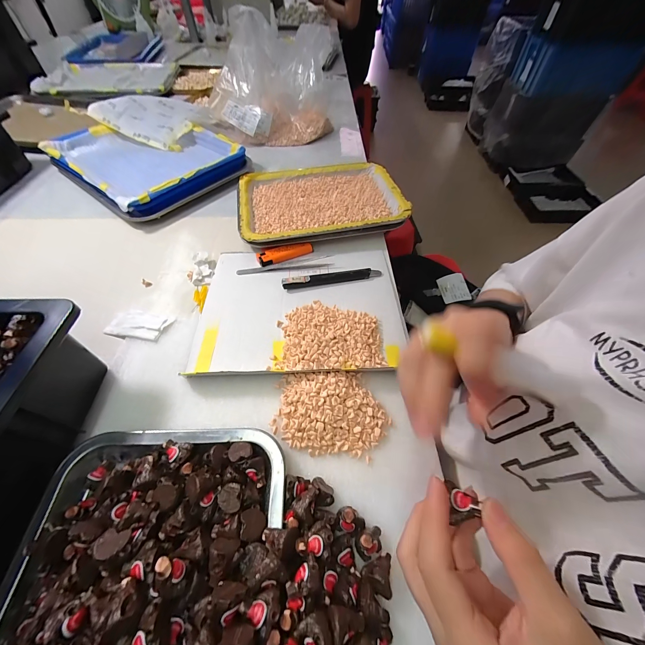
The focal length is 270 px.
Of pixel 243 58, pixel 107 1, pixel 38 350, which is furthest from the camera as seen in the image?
pixel 107 1

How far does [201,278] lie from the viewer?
376mm

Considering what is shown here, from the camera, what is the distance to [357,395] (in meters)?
0.267

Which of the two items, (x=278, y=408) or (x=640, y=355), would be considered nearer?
(x=640, y=355)

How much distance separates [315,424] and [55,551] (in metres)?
0.198

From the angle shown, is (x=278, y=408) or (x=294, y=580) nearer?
(x=294, y=580)

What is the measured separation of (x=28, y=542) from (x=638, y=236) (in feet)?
1.572

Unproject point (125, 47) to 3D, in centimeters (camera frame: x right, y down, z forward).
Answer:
(-66.6, -92.8, 91.7)

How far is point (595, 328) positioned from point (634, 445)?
7.4 cm

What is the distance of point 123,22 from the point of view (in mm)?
1090

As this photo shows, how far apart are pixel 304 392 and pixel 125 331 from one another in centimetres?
23.0

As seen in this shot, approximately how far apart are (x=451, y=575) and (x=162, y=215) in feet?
1.785

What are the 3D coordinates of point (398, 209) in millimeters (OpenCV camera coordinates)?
(118, -175, 421)

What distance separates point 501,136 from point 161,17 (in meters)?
1.976

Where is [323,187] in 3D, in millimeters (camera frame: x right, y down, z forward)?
(2, -238, 479)

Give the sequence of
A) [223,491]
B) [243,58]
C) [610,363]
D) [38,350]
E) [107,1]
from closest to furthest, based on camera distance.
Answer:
[610,363], [223,491], [38,350], [243,58], [107,1]

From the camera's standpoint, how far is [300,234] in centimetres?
38.8

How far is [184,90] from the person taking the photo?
76.5 cm

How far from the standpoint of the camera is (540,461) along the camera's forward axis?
0.580 feet

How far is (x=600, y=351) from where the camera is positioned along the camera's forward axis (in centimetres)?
17.4

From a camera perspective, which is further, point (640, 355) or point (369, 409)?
point (369, 409)

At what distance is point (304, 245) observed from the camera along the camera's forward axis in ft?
1.316

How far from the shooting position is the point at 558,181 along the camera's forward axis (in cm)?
189.6
